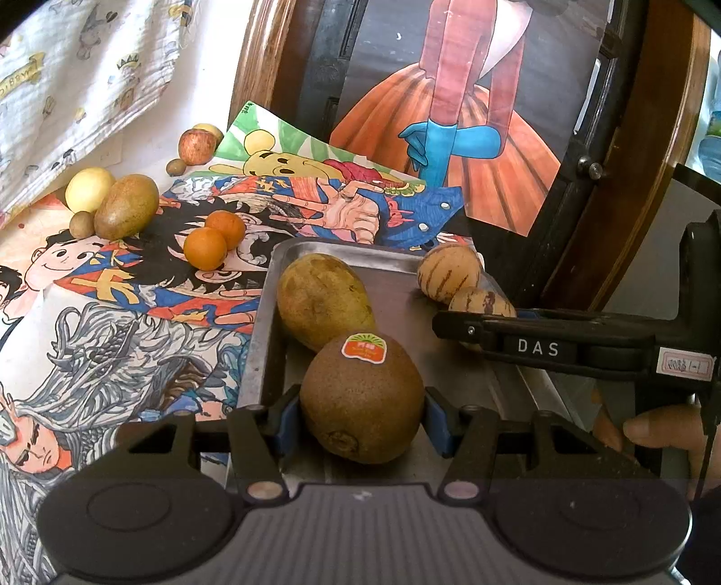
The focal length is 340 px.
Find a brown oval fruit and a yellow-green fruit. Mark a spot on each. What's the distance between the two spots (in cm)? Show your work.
Brown oval fruit: at (361, 407), depth ≈ 11.9 cm
Yellow-green fruit: at (324, 303), depth ≈ 17.7 cm
Offset across the image ≈ 4.4 cm
Depth offset = 17.7 - 11.9 = 5.8 cm
Straight-line distance = √(offset across the image² + depth offset²) = √(4.4² + 5.8²) = 7.3 cm
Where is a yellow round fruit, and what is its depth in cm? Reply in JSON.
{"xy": [88, 187], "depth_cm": 23.3}
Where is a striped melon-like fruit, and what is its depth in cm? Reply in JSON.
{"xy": [451, 267], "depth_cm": 25.1}
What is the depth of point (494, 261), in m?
0.924
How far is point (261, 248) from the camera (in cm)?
28.5
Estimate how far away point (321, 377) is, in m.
0.128
